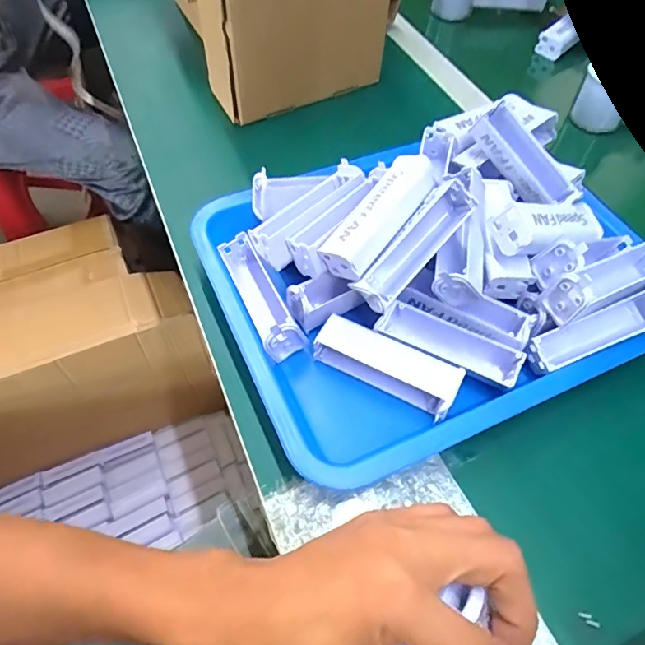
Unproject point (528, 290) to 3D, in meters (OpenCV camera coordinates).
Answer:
(0.151, -0.023, 0.368)

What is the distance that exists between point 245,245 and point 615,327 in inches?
11.28

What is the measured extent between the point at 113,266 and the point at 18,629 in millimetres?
703

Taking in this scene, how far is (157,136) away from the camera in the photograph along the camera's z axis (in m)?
0.536

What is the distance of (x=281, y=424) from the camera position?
0.312 metres

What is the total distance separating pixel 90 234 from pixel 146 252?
39.4 centimetres

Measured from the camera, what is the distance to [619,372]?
1.167 ft

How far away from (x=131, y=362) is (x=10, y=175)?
1.704 ft

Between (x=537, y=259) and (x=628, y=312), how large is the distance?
77mm

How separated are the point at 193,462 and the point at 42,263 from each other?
0.469m

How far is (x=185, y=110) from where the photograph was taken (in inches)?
21.49

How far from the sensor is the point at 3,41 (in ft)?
3.687

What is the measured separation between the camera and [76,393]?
823 mm

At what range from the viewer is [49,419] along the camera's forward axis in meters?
0.844

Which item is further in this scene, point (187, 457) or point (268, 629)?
point (187, 457)

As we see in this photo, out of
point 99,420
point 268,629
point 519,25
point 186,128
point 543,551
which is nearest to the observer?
point 268,629

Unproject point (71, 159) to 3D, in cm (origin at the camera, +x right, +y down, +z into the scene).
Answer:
(-44.8, -29.1, 89.3)

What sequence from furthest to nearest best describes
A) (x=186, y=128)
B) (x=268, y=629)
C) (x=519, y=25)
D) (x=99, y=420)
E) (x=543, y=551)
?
(x=99, y=420)
(x=519, y=25)
(x=186, y=128)
(x=543, y=551)
(x=268, y=629)

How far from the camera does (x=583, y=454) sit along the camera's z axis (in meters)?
0.337

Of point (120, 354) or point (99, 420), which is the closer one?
point (120, 354)

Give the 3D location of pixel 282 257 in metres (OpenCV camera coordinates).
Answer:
(-0.030, -0.049, 0.373)

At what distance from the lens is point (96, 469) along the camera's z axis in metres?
0.963

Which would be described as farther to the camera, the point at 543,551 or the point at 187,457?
the point at 187,457
